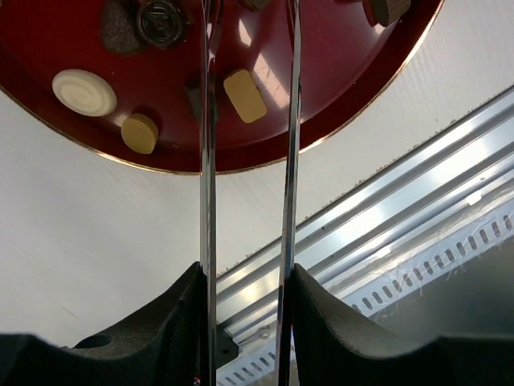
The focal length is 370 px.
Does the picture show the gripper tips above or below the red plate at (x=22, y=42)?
below

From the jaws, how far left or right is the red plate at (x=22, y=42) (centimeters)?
left 13.8

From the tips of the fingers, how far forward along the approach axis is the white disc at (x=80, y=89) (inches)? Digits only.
5.1

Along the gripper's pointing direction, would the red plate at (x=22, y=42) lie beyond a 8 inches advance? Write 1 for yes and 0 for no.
0

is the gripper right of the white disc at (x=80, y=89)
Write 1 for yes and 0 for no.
1

